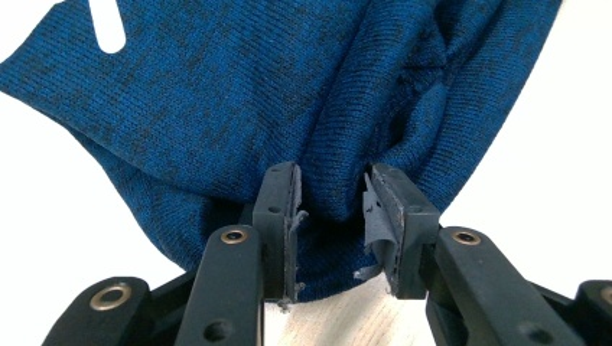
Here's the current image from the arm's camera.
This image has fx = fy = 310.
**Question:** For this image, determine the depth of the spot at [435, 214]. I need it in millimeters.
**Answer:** 75 mm

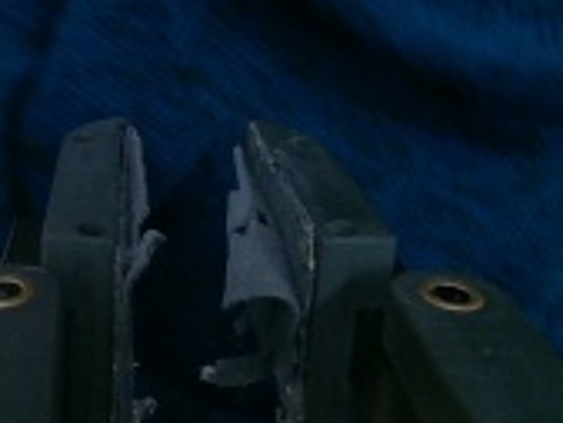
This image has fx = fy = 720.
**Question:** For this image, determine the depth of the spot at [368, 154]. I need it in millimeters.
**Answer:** 111 mm

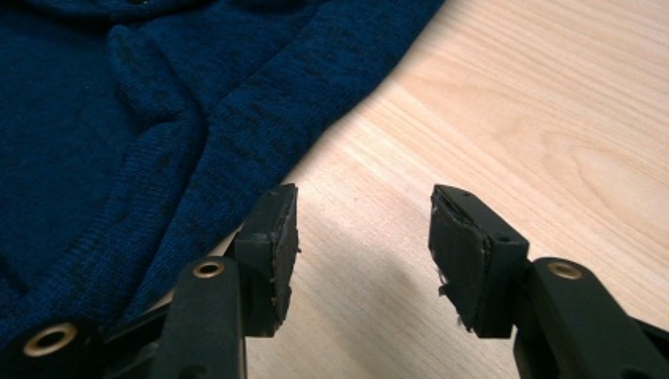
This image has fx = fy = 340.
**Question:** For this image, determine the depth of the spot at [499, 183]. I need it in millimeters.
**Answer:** 141 mm

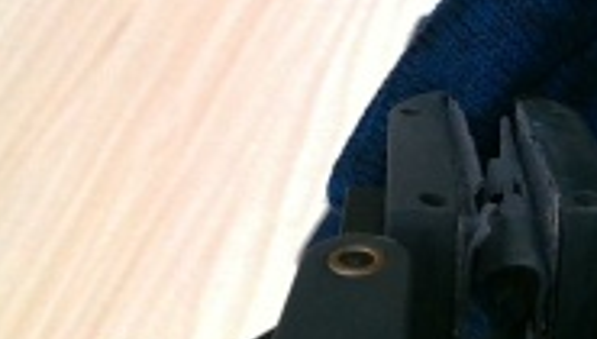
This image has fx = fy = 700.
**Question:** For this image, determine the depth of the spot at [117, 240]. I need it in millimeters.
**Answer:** 292 mm

